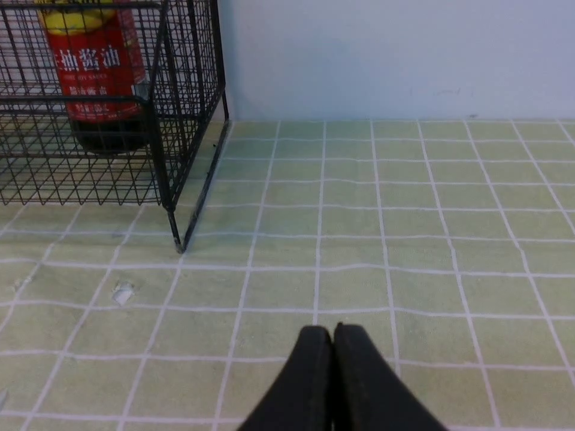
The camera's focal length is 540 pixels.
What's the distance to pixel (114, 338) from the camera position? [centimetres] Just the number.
33.2

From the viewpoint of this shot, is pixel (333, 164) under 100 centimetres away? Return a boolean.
True

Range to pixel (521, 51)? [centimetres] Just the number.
52.0

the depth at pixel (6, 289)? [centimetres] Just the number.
37.4

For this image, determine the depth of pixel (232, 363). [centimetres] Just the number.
31.1

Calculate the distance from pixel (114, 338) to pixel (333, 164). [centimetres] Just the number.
25.2

